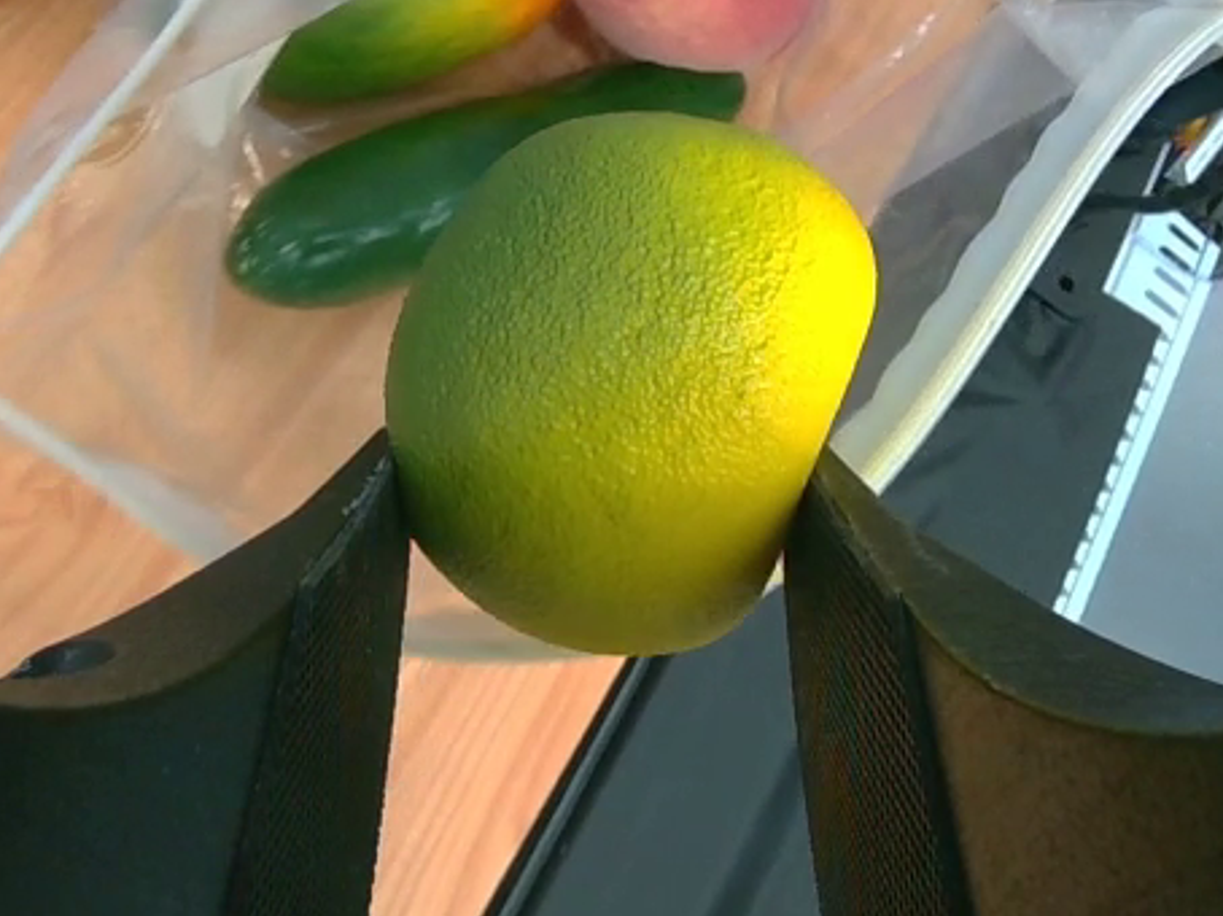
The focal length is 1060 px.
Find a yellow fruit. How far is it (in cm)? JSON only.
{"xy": [634, 373], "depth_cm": 11.3}
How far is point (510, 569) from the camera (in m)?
0.12
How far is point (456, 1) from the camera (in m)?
0.28
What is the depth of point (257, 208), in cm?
28.2
